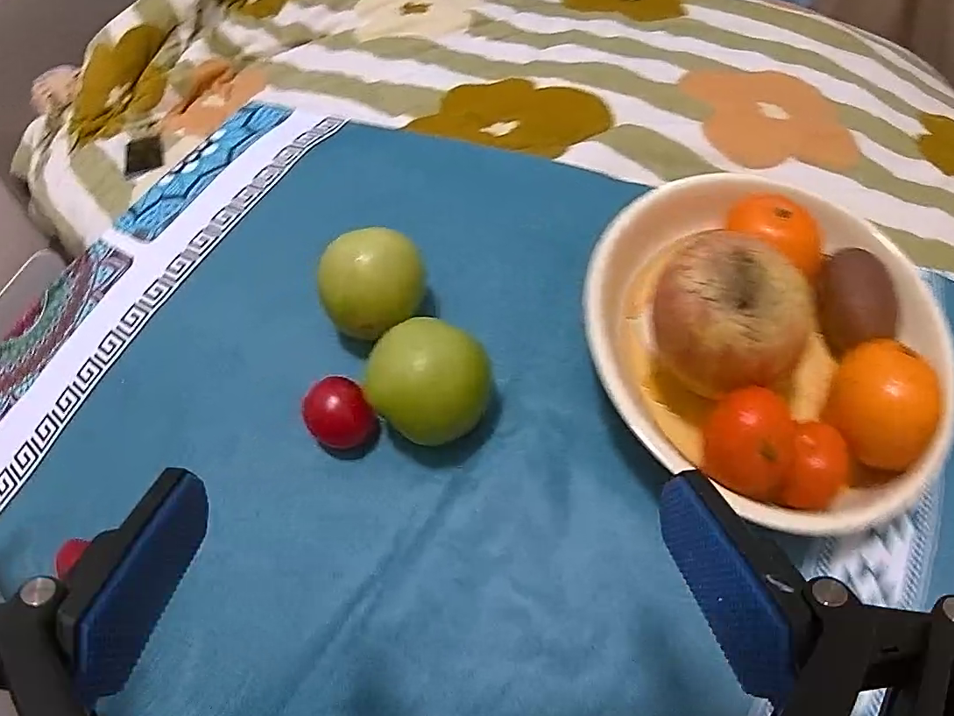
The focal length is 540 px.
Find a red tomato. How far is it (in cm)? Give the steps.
Position in the image: (339, 413)
Edge pixels: (319, 381), (356, 449)
Apparent size = √((356 − 319)² + (449 − 381)²) = 77 px
Physical size ≈ 3.5 cm
Depth = focal length × physical size / apparent size = 540 × 3.5 / 77 = 24.5 cm
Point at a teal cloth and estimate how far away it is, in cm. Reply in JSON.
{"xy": [474, 600], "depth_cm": 19.4}
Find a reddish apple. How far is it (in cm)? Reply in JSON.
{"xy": [732, 306], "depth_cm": 17.8}
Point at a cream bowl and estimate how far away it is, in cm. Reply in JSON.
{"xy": [614, 328], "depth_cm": 23.1}
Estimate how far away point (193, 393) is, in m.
0.282
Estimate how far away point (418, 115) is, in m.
0.761
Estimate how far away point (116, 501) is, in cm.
24.6
